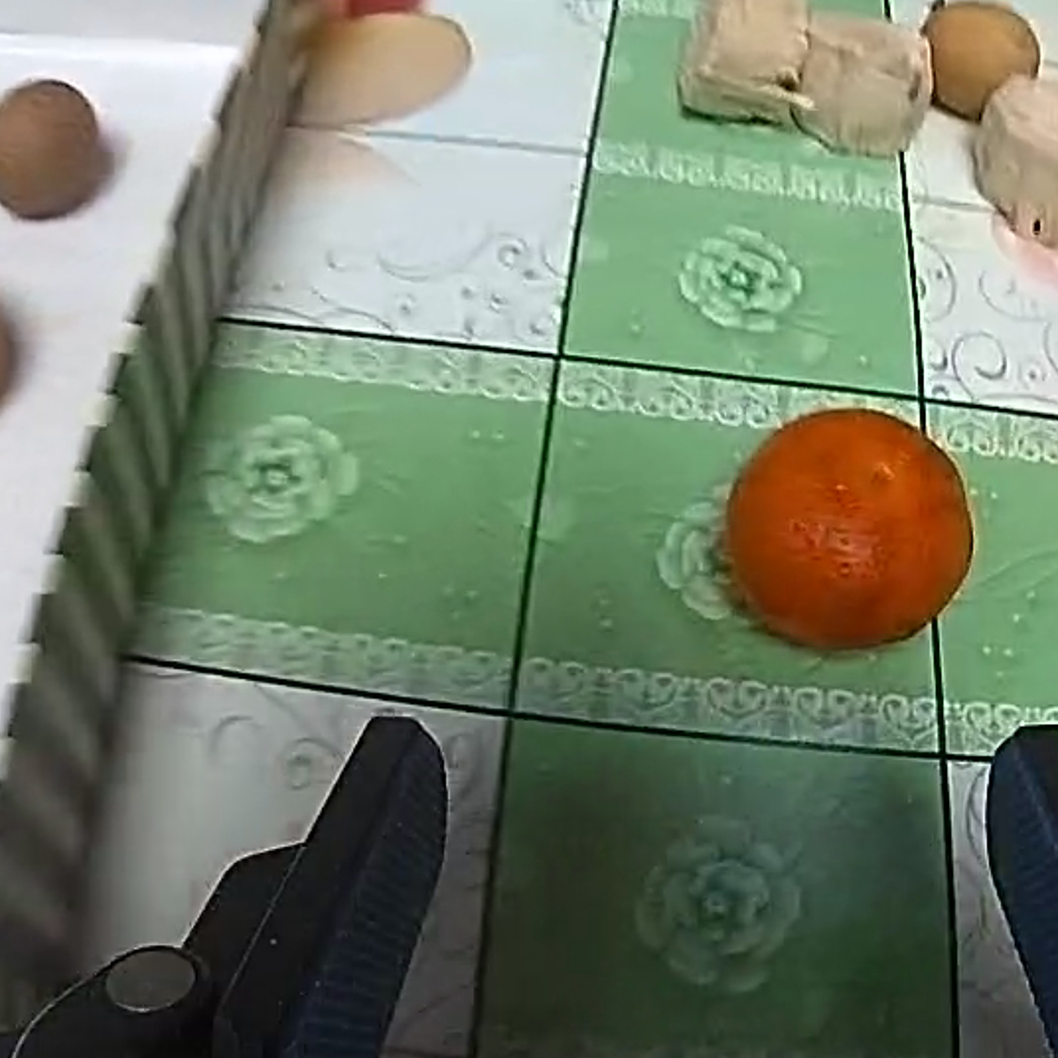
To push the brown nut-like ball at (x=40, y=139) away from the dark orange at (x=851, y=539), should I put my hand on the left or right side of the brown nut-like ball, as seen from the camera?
Right.
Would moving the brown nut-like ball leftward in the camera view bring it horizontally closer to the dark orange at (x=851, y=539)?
No.
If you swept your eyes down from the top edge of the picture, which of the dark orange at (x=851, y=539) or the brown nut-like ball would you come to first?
The brown nut-like ball.
